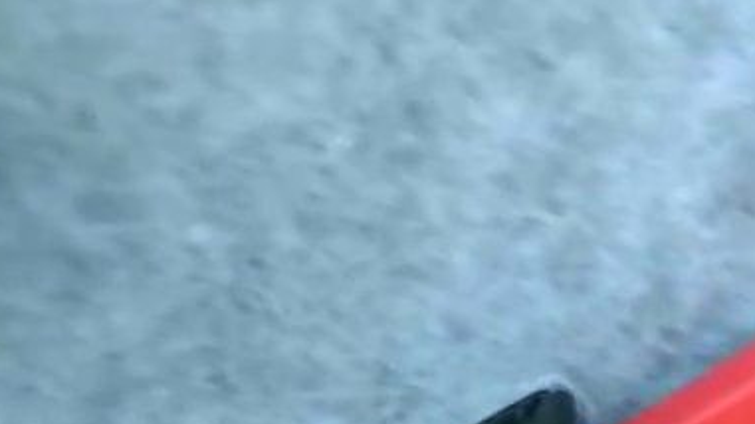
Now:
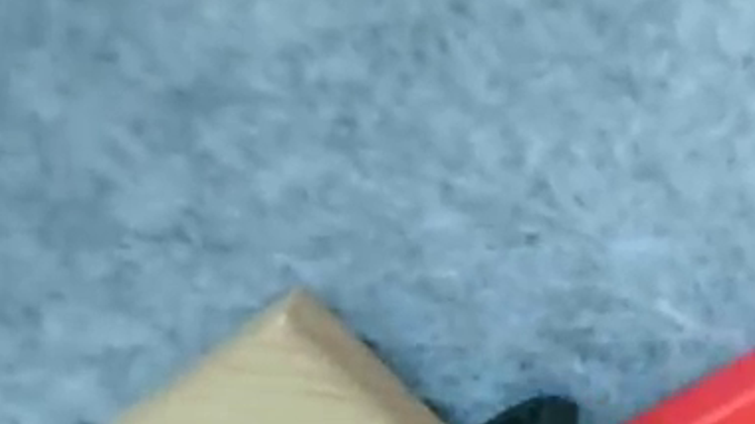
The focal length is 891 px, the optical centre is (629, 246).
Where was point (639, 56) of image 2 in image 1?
[411, 247]
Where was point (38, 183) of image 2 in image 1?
out of view
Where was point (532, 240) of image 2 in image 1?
[401, 419]
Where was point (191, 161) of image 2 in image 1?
out of view
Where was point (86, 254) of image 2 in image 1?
out of view
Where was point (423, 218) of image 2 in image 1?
out of view
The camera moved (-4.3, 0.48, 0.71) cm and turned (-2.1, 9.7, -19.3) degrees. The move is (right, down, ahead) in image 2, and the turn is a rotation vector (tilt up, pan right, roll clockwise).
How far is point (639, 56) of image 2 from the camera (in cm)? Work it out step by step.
Match in image 1: (411, 247)
Lens distortion: small
Corrected for the turn = (411, 247) rotated by (2.1, -9.7, 19.3) degrees = (263, 111)
Disparity in x = 263 − 639 = -376 px
Pixels from centre = 263 − 629 = -366 px
Depth = (focal length × move right − pixels from centre × move ahead) / disparity = (891 × (-4.3) − (-366) × 0.71) / (-376) = (-3831.3 − (-259.86)) / (-376) = -3571.44 / (-376) = 9.5 cm
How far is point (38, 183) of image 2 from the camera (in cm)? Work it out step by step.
Match in image 1: out of view, so can't triangulate
Depth ≈ 10.2 cm
